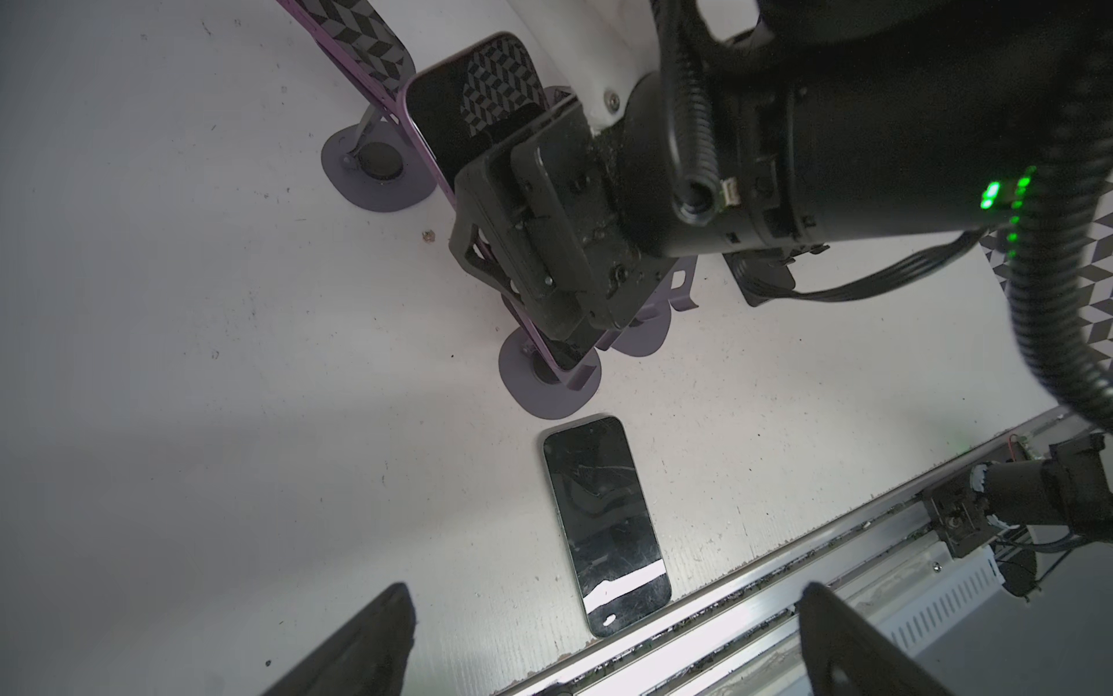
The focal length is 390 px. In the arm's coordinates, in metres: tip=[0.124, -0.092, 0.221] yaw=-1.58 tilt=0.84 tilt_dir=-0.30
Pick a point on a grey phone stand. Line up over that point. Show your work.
Grey phone stand: at (545, 392)
Spot straight below the gripper: (502, 540)
Offset right in the image: about 0.028 m
Offset up in the image: about 0.107 m
Image right, in the arm's axes = (cos(yaw), sin(yaw)) = (cos(-1.58), sin(-1.58)) = (-0.009, -1.000)
Image up, in the arm's axes = (-sin(yaw), cos(yaw)) = (1.000, -0.009)
Move = offset right * image right + offset up * image up = 0.028 * (-0.009, -1.000) + 0.107 * (1.000, -0.009) = (0.107, -0.029) m
New position = tip + move = (0.124, -0.092) + (0.107, -0.029) = (0.231, -0.121) m
Distance to move = sqrt(0.107^2 + (-0.029)^2) = 0.111 m
Lined up already (within 0.02 m)? 0.111 >= 0.02, so no
